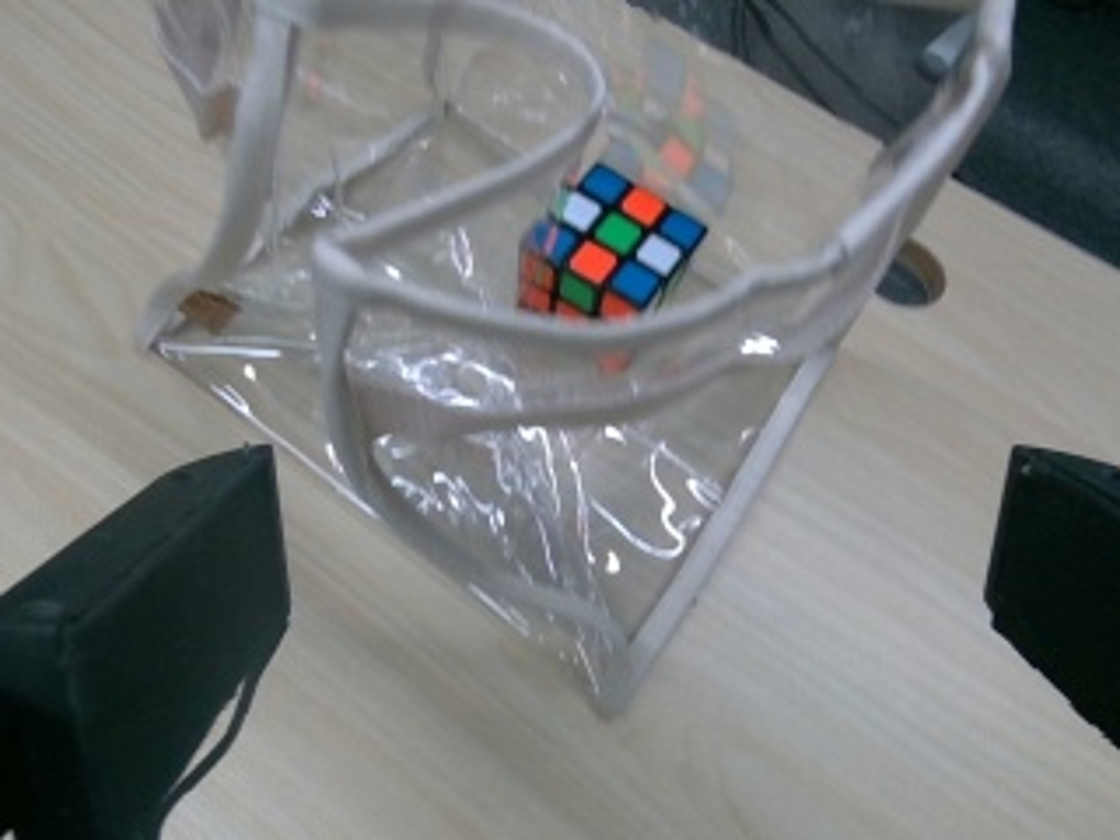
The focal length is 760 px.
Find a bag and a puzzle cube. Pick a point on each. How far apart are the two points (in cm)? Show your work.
Bag: at (551, 446), depth ≈ 32.0 cm
Puzzle cube: at (610, 250), depth ≈ 33.2 cm
Offset in the image plane ≈ 8.9 cm
Depth offset = 33.2 − 32.0 = 1.2 cm
Straight-line distance = √(offset in the image plane² + depth offset²) = √(8.9² + 1.2²) = 9.0 cm
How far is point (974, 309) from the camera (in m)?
0.388
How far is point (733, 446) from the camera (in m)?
0.331
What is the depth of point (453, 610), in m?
0.284
